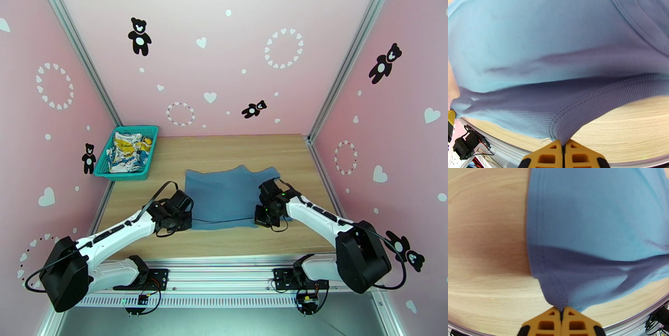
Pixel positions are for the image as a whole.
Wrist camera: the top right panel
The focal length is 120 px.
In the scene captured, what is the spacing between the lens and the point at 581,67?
0.09 metres

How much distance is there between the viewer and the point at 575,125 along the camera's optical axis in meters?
0.09

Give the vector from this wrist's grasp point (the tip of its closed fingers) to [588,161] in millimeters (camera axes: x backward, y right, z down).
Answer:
(31, 14, -3)

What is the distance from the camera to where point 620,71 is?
8.5 centimetres

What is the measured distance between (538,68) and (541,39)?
0.03 metres

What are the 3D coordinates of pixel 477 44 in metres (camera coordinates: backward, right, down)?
(-0.125, -0.126, -0.063)

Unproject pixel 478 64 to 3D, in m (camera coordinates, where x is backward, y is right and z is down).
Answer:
(-0.139, -0.128, -0.034)

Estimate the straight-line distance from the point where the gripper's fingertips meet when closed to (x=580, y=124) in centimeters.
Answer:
2.2

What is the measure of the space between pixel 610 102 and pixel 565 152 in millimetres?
56

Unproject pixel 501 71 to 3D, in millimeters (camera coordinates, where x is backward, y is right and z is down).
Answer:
(-127, -74, -18)

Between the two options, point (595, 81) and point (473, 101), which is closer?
point (595, 81)

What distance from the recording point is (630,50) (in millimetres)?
75

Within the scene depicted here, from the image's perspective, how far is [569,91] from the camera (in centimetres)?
10.5

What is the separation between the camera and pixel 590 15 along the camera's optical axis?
0.246 feet

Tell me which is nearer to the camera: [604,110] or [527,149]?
[604,110]

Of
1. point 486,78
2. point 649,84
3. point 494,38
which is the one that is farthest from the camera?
point 486,78

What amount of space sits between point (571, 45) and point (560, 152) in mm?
80

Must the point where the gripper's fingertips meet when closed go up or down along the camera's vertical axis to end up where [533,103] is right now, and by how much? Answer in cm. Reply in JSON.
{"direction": "up", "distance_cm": 3.1}

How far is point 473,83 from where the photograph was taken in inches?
6.64

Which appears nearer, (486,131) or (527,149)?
(527,149)

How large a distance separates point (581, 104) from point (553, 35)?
0.06m

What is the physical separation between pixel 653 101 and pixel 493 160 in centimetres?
83.2

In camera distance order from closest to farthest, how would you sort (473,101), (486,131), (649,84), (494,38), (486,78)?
1. (649,84)
2. (494,38)
3. (486,78)
4. (473,101)
5. (486,131)

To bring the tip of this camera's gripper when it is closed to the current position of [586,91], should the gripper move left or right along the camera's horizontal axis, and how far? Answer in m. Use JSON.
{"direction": "right", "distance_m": 0.018}

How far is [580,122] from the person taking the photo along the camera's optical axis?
0.304ft

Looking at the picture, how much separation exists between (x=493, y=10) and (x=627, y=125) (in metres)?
0.21

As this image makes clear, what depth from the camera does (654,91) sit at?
78 mm
